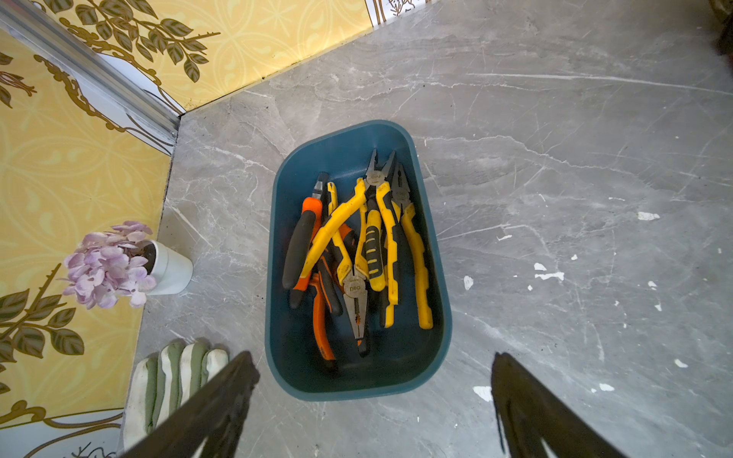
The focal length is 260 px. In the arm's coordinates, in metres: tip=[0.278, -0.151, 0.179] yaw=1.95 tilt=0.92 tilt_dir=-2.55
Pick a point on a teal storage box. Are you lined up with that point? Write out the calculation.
Teal storage box: at (406, 357)
Going straight down, the gripper lands at: (417, 353)
Error right in the picture ≈ -0.012 m
Error up in the picture ≈ -0.003 m
Picture right, in the arm's axes = (cos(yaw), sin(yaw)) = (cos(1.95), sin(1.95)) = (-0.370, 0.929)
Picture up, in the arm's axes = (-sin(yaw), cos(yaw)) = (-0.929, -0.370)
Move = error right × picture right + error up × picture up = -0.012 × (-0.370, 0.929) + (-0.003) × (-0.929, -0.370) = (0.007, -0.010) m
Goal = tip + move = (0.278, -0.151) + (0.007, -0.010) = (0.285, -0.161) m
Length of the move = √(0.007² + (-0.010)²) = 0.012 m
Lined up (within 0.02 m)? 0.012 < 0.02, so yes
